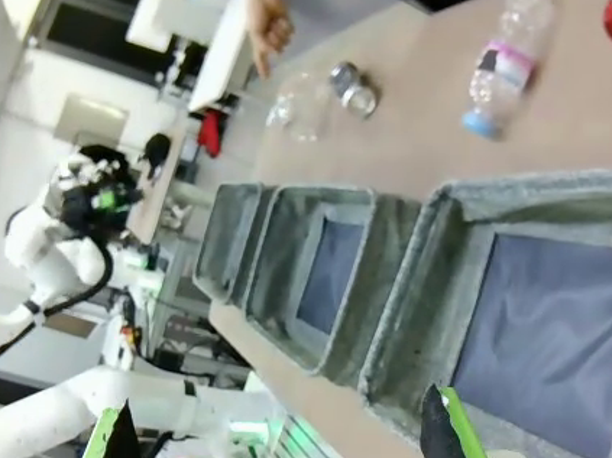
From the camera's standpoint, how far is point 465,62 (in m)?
0.609

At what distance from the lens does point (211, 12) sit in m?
5.507

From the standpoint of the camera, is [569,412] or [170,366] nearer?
[569,412]

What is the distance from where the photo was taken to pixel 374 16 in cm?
319.7

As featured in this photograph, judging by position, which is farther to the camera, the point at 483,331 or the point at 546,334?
the point at 483,331

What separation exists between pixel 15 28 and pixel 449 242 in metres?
6.230

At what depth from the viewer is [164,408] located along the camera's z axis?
97.0 centimetres

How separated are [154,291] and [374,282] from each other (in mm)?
1970

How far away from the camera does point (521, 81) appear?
1.590 feet

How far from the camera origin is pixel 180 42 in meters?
5.741

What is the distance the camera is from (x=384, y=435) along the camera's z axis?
0.535 meters

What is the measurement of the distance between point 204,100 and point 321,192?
1.594 metres

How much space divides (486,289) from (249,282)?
1.385 ft

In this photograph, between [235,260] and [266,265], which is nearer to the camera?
[266,265]

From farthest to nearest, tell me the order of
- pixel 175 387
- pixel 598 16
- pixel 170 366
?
pixel 170 366 > pixel 175 387 > pixel 598 16

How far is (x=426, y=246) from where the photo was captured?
483 mm

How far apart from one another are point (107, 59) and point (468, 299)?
621.0 centimetres

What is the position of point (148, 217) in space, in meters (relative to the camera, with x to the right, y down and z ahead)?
(-0.783, -0.064, 2.550)

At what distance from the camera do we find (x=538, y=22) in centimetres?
47.3

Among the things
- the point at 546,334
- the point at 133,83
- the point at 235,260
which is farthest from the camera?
the point at 133,83

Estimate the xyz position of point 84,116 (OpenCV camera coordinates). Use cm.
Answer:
(-252.5, -134.4, 564.3)

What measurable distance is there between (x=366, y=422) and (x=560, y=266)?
0.292 m

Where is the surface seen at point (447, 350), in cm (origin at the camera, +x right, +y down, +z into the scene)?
(13.6, 11.3, 48.2)
